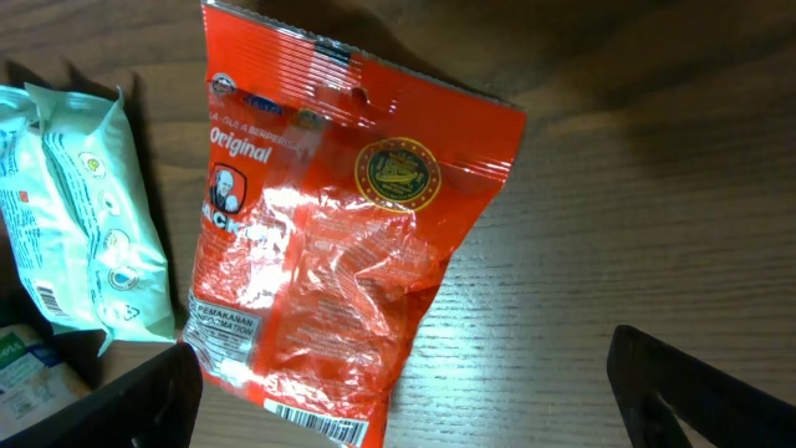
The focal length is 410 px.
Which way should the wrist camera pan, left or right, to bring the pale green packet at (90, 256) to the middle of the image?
Left.
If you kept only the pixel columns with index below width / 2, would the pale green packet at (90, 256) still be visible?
Yes.
